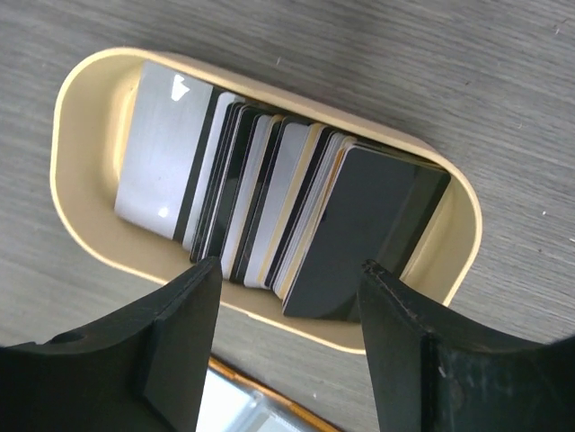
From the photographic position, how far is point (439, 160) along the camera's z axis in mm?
147

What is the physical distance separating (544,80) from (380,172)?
0.286 feet

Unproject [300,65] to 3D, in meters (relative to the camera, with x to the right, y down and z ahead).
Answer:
(0.006, -0.072, 0.185)

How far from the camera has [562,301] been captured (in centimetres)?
20.3

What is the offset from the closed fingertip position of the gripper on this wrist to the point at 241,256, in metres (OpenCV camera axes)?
(-0.022, 0.000, 0.042)

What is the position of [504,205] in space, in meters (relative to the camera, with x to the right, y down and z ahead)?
(0.109, -0.005, 0.192)

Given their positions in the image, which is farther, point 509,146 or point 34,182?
point 34,182

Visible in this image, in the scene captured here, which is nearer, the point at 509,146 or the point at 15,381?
the point at 15,381

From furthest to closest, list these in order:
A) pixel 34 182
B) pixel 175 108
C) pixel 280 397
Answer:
pixel 280 397, pixel 34 182, pixel 175 108

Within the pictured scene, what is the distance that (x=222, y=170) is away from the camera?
7.14 inches

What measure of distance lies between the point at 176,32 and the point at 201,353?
152mm

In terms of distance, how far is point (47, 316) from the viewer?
10.64 inches

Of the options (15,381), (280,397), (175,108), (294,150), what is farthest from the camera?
(280,397)

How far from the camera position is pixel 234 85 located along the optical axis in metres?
0.151

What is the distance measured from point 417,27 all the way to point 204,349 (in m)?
0.159

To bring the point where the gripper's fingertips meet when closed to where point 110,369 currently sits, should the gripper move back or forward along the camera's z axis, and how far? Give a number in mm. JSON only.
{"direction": "back", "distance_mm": 88}

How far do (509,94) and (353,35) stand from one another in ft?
0.250

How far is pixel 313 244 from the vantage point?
0.174 metres

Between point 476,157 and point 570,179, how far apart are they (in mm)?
46

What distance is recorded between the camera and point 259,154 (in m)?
0.172

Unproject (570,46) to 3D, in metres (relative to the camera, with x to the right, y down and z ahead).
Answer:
(0.122, -0.073, 0.164)

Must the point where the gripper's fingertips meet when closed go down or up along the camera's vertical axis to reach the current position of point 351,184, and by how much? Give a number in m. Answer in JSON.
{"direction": "up", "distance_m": 0.033}

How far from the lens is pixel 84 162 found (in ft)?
0.639

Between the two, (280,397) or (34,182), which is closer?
(34,182)

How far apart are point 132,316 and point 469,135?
0.545 ft

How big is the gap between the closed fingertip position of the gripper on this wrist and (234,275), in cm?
5.5

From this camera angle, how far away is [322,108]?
16.4cm
